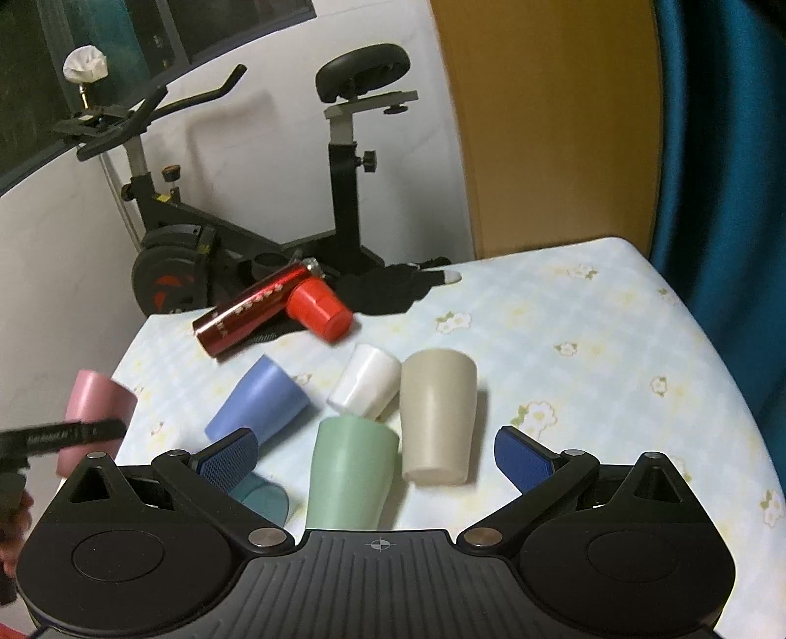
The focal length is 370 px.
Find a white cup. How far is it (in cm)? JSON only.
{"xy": [366, 381], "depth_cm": 34.7}
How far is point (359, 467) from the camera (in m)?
0.279
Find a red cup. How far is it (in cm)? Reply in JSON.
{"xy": [320, 310], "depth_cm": 45.3}
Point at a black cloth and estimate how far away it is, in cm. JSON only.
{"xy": [393, 290], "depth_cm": 51.8}
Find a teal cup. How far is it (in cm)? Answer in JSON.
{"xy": [263, 497], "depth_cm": 30.3}
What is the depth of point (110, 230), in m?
0.914
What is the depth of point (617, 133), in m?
0.384
